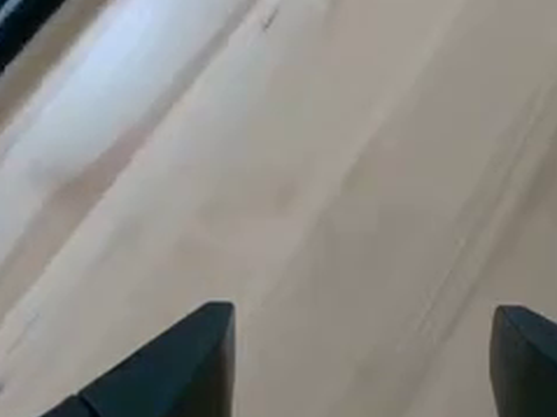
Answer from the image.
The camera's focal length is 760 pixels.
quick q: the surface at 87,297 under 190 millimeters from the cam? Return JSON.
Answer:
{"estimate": false}
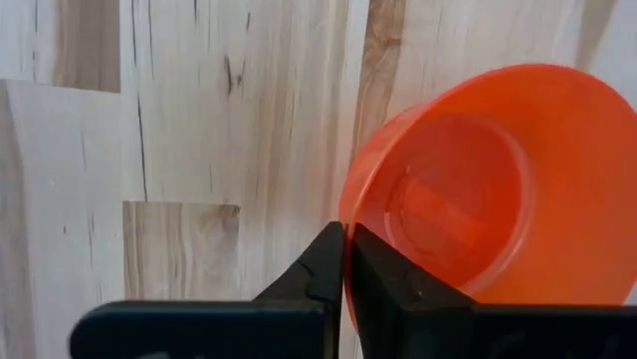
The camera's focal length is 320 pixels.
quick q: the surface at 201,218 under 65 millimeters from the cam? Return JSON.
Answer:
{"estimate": false}
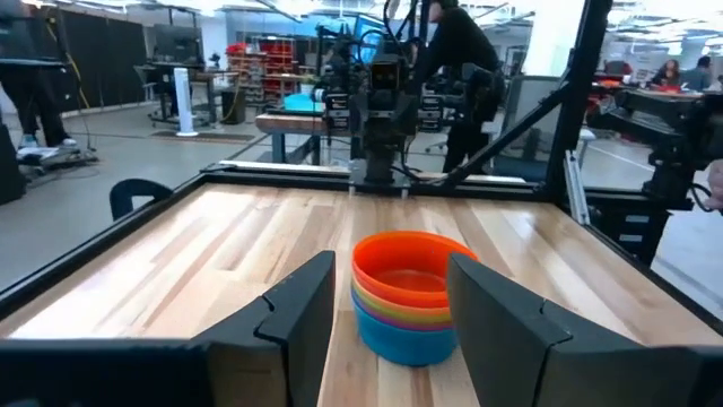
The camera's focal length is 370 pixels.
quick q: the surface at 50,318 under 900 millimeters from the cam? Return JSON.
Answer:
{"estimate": true}
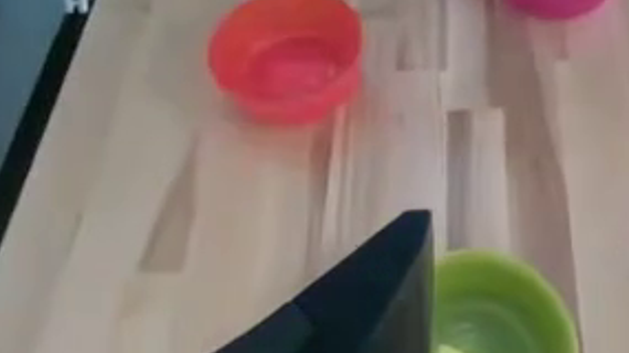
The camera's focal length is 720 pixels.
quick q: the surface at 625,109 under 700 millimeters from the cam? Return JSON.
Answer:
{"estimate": true}
